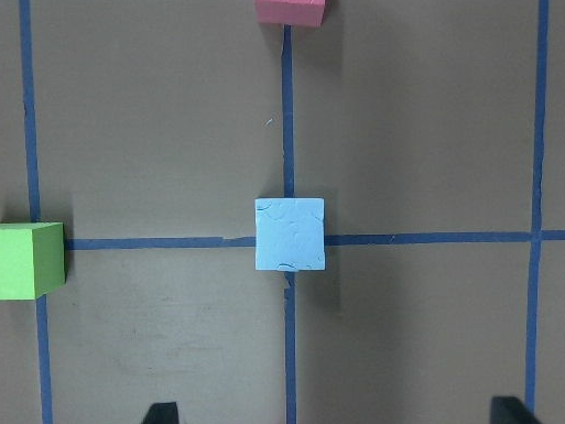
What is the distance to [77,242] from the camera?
1.587 feet

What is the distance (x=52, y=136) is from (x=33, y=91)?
0.140ft

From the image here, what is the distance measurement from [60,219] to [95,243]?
0.039 meters

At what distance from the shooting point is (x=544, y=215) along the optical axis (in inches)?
19.08

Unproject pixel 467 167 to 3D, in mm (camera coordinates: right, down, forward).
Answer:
(175, -42, 482)

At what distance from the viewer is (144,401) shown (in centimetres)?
49.3

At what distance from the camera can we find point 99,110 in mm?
477

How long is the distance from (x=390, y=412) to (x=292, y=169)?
0.257 metres

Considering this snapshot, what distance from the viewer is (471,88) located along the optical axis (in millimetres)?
477

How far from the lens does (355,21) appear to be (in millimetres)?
473

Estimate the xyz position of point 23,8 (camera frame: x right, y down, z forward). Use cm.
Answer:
(-23.4, -18.4, 47.0)

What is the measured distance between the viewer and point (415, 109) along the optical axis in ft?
1.570

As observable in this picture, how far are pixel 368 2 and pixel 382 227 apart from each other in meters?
0.207

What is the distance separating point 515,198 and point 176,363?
1.187 feet

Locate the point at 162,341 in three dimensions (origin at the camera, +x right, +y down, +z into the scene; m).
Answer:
(-0.115, 0.125, 0.490)

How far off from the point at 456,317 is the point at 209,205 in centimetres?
26.1

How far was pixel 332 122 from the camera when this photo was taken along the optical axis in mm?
479

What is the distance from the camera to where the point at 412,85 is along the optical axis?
0.477 meters
